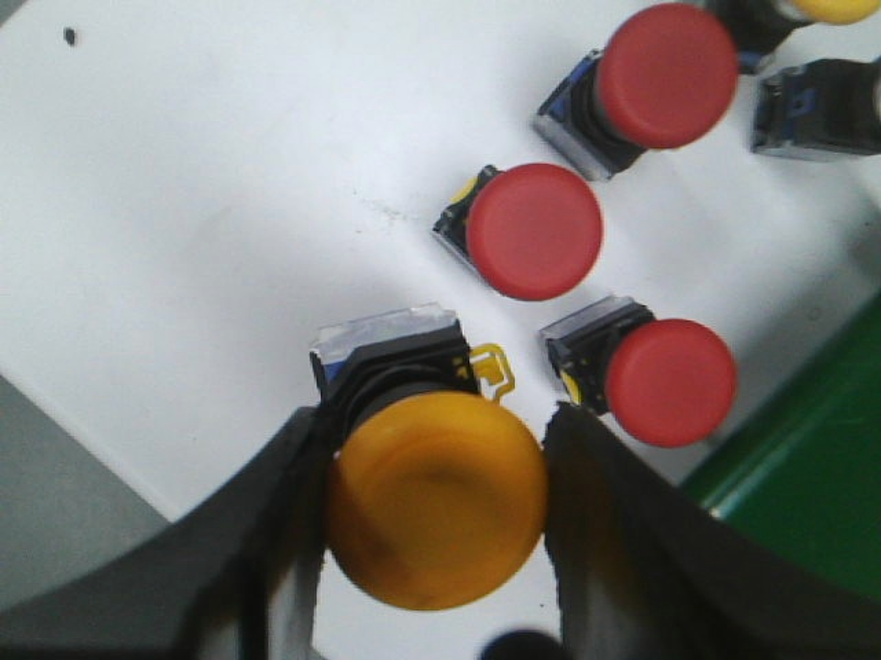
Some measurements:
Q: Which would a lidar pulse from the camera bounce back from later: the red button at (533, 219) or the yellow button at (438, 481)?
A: The red button.
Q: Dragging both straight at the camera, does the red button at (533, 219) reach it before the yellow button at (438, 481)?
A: No.
